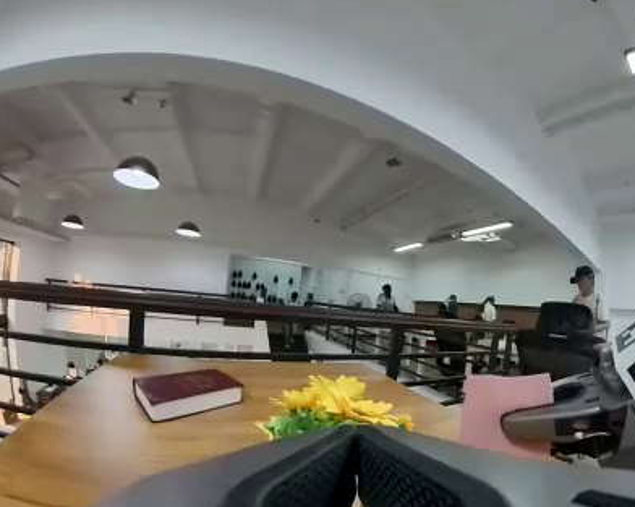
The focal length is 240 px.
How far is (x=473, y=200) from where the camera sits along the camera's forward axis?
12.859 feet

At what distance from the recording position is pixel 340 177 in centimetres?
433.9

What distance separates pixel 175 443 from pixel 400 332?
1150 millimetres

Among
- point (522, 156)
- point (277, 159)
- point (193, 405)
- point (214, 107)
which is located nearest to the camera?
point (193, 405)

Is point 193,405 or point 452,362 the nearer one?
point 193,405

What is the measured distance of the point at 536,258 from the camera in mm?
3684

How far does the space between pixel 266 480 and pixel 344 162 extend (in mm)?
4290

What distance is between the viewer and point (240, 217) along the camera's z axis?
5.68 metres

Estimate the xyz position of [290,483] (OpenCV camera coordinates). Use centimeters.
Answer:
(-1.1, 6.9, 5.4)

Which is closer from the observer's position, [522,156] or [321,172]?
[522,156]

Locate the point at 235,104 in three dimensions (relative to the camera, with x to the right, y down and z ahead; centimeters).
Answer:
(-111.6, -201.9, 315.8)

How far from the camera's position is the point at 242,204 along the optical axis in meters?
5.72

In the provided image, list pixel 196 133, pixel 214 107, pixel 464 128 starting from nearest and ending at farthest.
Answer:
pixel 464 128 < pixel 214 107 < pixel 196 133

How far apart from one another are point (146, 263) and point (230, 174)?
8.732 feet

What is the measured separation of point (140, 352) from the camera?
0.84m

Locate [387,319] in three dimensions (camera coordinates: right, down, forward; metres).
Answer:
(0.358, 0.335, 1.178)

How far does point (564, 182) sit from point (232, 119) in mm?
4550

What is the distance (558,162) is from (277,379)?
385.0cm

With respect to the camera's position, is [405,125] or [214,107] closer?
[405,125]

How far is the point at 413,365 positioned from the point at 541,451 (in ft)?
10.07

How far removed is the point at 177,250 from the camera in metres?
5.31

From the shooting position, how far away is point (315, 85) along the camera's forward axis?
3.874ft

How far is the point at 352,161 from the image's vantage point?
3923mm
